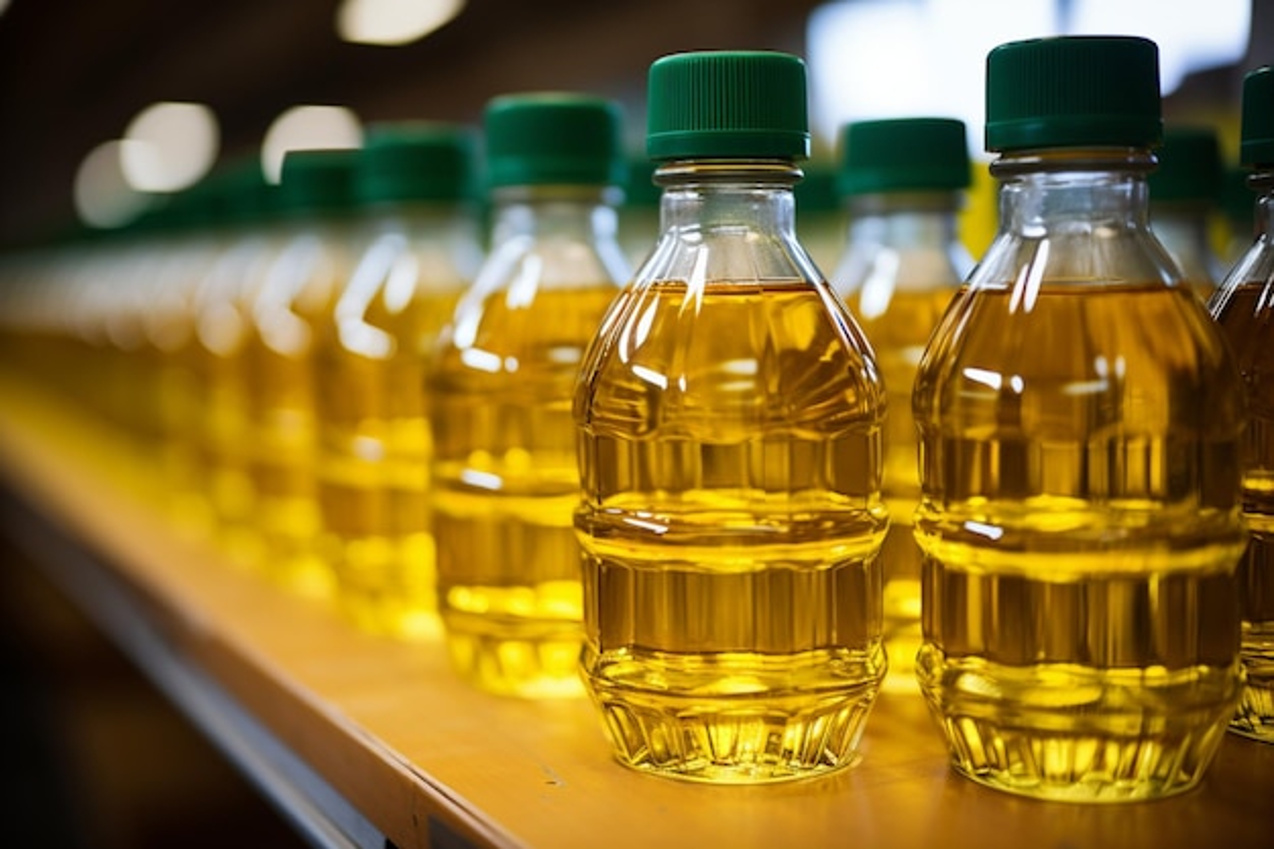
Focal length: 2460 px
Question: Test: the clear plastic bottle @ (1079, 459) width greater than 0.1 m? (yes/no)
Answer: no

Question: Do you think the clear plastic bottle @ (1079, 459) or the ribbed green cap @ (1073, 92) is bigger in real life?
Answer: clear plastic bottle

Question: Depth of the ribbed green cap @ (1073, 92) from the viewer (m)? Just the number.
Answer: 0.540

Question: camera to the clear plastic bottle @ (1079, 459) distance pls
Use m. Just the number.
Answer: 0.548

